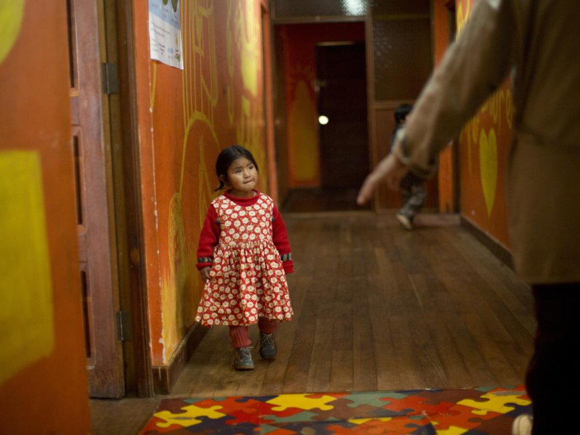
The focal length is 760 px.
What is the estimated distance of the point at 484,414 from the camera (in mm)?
2297

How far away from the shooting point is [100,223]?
2.58m

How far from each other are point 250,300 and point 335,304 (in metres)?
1.10

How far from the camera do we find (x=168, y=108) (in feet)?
9.34

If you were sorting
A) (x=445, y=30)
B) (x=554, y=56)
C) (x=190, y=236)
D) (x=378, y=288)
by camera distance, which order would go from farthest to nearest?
1. (x=445, y=30)
2. (x=378, y=288)
3. (x=190, y=236)
4. (x=554, y=56)

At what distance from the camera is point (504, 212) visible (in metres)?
4.76

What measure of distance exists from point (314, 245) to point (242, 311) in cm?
295

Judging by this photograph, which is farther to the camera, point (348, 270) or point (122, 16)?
point (348, 270)

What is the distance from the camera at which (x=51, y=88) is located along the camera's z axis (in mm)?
1809

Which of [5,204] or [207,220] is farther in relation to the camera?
[207,220]

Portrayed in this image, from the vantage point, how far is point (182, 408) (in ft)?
8.23

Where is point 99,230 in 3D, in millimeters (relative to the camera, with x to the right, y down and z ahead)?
(-643, 43, 2583)

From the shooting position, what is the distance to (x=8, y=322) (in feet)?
5.24

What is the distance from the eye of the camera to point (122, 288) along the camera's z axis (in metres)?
2.63

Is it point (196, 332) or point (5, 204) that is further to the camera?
point (196, 332)

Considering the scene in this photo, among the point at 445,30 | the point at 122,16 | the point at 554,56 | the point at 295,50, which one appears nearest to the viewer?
the point at 554,56

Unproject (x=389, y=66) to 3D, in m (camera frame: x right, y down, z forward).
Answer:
(0.98, -1.47, 7.44)

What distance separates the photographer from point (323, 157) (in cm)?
1004

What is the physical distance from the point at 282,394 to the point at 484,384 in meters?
0.69

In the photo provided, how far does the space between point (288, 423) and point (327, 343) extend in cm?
91

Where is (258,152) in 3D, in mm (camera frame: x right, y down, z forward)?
(-245, -507, 5984)

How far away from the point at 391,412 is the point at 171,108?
4.52 feet

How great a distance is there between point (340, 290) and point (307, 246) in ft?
5.23
